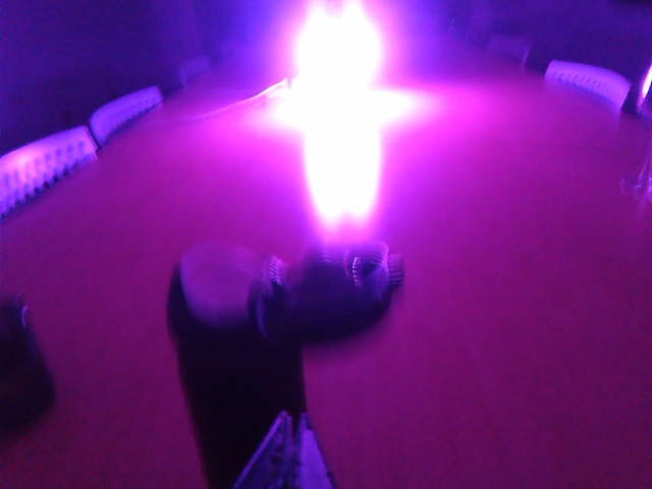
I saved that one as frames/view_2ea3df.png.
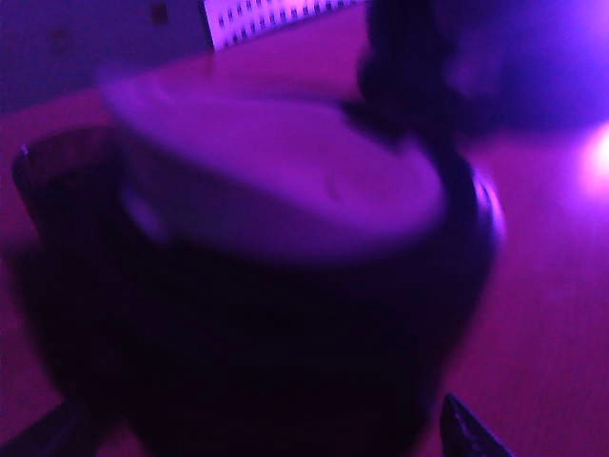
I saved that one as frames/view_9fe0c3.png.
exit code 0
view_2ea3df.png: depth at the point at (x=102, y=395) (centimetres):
46.9
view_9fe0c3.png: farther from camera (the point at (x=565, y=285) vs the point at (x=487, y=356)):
point at (x=565, y=285)
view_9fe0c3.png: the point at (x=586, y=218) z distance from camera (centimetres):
41.3
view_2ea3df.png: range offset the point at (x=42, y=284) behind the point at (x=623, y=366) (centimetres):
21.5
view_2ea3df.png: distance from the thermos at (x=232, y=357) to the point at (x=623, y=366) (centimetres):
42.5
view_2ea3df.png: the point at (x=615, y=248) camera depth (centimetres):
67.3
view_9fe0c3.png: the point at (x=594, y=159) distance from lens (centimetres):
50.4
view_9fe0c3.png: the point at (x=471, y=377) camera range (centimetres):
27.5
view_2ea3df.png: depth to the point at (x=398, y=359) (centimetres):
49.1
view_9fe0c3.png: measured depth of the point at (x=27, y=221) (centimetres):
35.9
